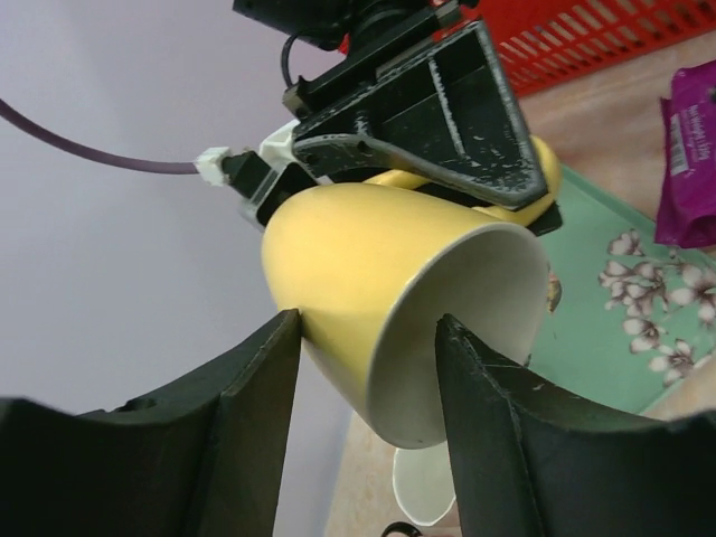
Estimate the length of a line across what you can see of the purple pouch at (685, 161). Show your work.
Actual size ≈ 13.4 cm
Opposite edges: (685, 68), (685, 247)
Size in the image = 247 - 68 = 179 px
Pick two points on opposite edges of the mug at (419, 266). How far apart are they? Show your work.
Actual size ≈ 7.2 cm
Opposite edges: (319, 366), (477, 210)
Size in the image = √((477 - 319)² + (366 - 210)²) = 222 px
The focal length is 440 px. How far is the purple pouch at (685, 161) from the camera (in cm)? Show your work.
Depth = focal length × actual size / size in the image = 440 × 13.4 / 179 = 32.9 cm
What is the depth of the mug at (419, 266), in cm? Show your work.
Depth = focal length × actual size / size in the image = 440 × 7.2 / 222 = 14.3 cm
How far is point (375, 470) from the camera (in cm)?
60.0
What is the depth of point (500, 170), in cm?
14.8
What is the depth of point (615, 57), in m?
0.452
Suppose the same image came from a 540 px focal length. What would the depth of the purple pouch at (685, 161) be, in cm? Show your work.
Depth = focal length × actual size / size in the image = 540 × 13.4 / 179 = 40.4 cm
